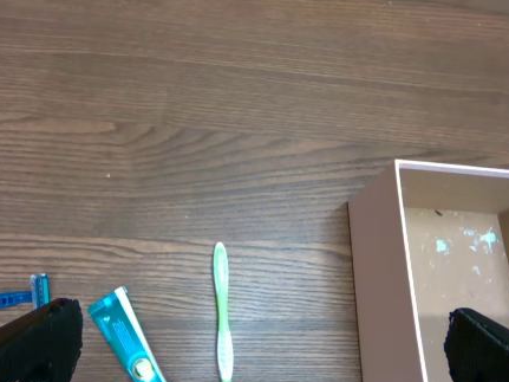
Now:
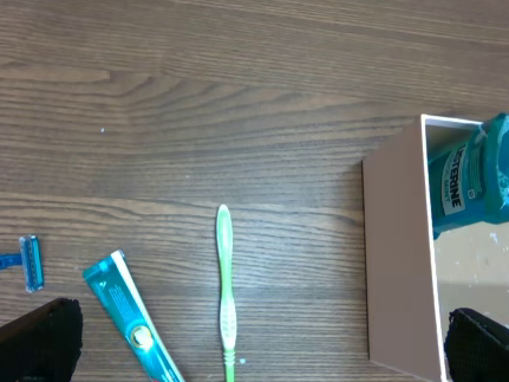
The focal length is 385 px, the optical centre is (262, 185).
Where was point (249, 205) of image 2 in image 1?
[244, 242]
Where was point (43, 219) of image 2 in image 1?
[52, 258]
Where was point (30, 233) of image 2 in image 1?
[40, 272]
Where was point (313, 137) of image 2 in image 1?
[302, 178]
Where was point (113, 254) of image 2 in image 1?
[117, 290]
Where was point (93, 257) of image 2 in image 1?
[98, 293]
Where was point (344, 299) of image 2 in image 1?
[335, 330]
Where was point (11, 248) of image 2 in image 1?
[22, 286]
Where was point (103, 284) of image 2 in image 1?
[107, 319]
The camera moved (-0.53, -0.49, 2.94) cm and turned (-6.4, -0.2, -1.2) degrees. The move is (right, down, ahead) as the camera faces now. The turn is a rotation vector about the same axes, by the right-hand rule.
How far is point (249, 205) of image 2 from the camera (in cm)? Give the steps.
Match in image 1: (244, 242)
Lens distortion: small
Corrected for the turn = (244, 242) rotated by (6.4, 0.2, 1.2) degrees = (245, 198)
Parallax in y = 198 - 205 = -7 px, too small to triangulate
Depth by eye ≈ 34.8 cm
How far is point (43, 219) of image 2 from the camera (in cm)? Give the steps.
Match in image 1: (52, 258)
Lens distortion: small
Corrected for the turn = (52, 258) rotated by (6.4, 0.2, 1.2) degrees = (56, 210)
Parallax in x = 56 - 43 = 13 px
Pixels from centre = 56 - 262 = -206 px
Depth = (focal length · move right - pixels from centre · move ahead) / parallax = (385 · (-0.53) - (-206) · 2.94) / 13 = (-204.05 - (-605.64)) / 13 = 401.59 / 13 = 30.9 cm
